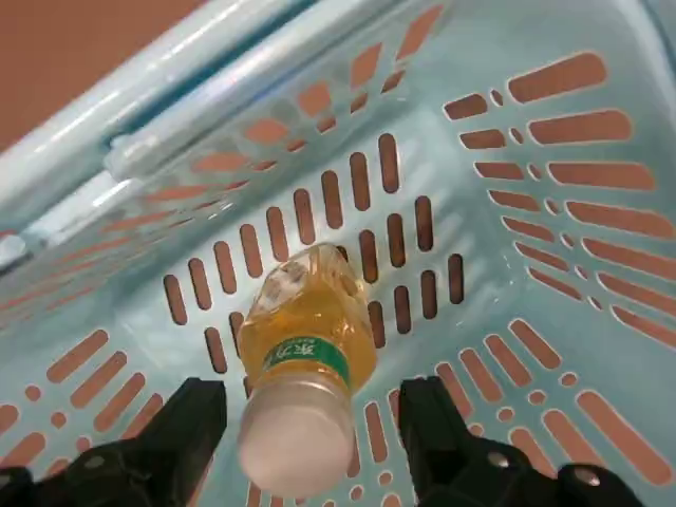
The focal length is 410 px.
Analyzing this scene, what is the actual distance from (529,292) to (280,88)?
9.02 inches

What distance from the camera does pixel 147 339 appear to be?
0.29 meters

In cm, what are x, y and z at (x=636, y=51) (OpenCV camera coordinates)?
(7.6, -5.3, 10.4)

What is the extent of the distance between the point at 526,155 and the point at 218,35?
15.0cm

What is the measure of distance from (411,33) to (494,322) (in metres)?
0.22

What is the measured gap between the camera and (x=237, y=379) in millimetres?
306

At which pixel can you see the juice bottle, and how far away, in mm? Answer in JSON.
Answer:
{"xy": [306, 349], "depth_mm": 165}

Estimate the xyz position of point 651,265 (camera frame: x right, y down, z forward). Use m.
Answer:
(0.116, 0.003, 0.151)

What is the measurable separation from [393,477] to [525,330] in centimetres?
12.4

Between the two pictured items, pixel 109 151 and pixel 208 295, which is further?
pixel 208 295

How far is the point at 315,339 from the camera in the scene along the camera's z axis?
174mm

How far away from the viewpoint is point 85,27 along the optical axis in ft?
0.79

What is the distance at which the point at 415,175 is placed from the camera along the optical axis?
0.27 metres

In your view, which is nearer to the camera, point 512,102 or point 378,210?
point 512,102

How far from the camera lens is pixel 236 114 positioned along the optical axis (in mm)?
100

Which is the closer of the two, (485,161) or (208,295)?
(485,161)

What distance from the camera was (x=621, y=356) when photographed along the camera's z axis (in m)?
0.20

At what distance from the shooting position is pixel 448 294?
293 millimetres
